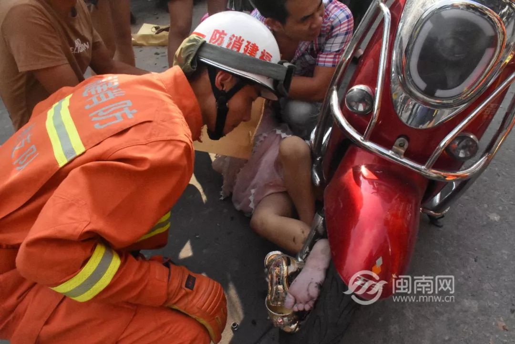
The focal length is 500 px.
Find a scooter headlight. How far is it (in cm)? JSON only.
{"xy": [450, 53], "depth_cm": 101.4}
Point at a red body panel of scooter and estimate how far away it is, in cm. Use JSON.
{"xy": [372, 216], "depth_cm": 104.8}
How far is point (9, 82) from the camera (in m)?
1.515
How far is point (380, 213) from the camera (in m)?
1.053
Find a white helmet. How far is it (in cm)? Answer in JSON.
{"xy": [242, 43], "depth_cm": 125.7}
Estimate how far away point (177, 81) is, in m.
1.201
